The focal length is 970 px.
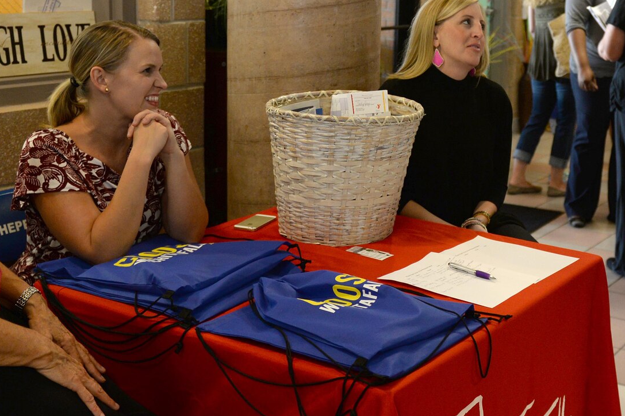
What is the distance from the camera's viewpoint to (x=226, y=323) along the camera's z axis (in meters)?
1.65

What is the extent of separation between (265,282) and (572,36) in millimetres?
3869

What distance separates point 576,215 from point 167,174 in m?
3.63

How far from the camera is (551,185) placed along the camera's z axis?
6158mm

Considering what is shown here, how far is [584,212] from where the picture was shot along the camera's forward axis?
5328 mm

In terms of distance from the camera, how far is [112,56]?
85.5 inches

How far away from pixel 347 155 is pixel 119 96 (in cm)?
55

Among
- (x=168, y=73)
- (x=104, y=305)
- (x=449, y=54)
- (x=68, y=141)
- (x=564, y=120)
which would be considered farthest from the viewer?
(x=564, y=120)

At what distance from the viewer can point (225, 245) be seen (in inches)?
77.9

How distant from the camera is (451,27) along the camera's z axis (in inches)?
101

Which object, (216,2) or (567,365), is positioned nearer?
(567,365)

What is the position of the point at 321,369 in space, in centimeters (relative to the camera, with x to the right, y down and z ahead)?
(1, 25, 149)

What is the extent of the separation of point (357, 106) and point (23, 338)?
870 mm

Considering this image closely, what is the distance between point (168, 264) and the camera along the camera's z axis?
6.17ft

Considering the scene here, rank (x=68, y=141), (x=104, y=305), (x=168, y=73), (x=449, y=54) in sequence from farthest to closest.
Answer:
(x=168, y=73)
(x=449, y=54)
(x=68, y=141)
(x=104, y=305)

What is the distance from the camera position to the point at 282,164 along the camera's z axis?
2106 mm

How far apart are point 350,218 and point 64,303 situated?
0.62 metres

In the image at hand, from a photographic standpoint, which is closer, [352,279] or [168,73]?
[352,279]

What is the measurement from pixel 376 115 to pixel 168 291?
0.63m

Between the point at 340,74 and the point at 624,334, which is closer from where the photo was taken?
the point at 340,74

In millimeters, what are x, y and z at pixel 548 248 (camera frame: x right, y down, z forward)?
(530, 91, 2155)

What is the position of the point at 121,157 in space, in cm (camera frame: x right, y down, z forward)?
(-44, -12, 222)

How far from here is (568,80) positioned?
5906 mm
